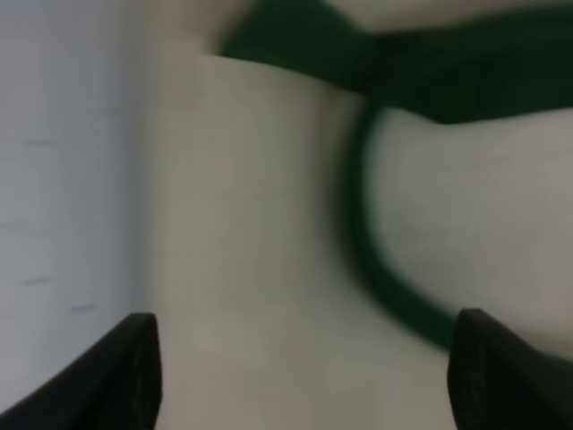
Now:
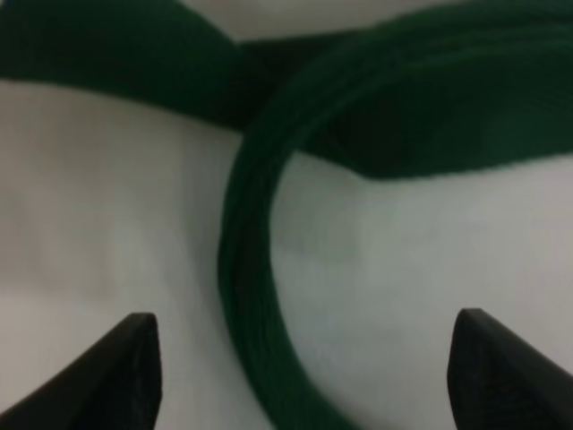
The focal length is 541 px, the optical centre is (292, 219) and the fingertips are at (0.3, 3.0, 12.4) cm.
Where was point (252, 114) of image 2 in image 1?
[367, 86]
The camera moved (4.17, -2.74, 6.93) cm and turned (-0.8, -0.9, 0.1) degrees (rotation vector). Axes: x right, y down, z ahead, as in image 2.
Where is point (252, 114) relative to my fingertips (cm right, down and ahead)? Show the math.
Match in image 1: (367, 86)
Lens distortion: small
Without the rotation = (367, 86) rotated by (0.8, 0.9, -0.1) degrees = (376, 78)
Disparity in x = 376 - 252 = 124 px
Pixels from centre = 376 - 292 = 84 px
Depth = (focal length * move right - pixels from centre * move ahead) / disparity = (541 * 4.17 - 84 * 6.93) / 124 = (2255.97 - 582.12) / 124 = 1673.85 / 124 = 13.5 cm
Right of the camera = (x - centre x) * depth / focal length = (252 - 292) * 13.5 / 541 = -1.0 cm
Down from the camera = (y - centre y) * depth / focal length = (114 - 219) * 13.5 / 541 = -2.6 cm
From the fingertips = (right, down, depth) - fingertips = (-1.0, -2.6, 13.5) - (0.3, 3.0, 12.4) = (-1.3, -5.6, 1.1) cm
Between the fingers? no
